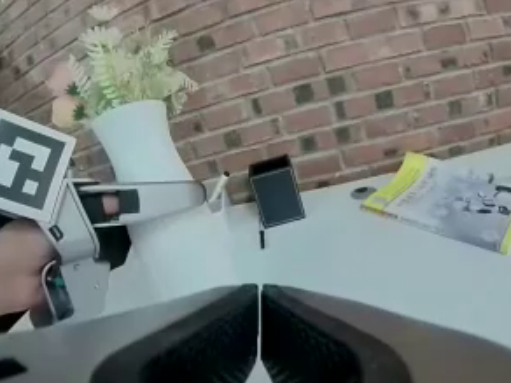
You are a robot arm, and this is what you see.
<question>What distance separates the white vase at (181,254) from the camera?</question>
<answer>About 22.9cm.</answer>
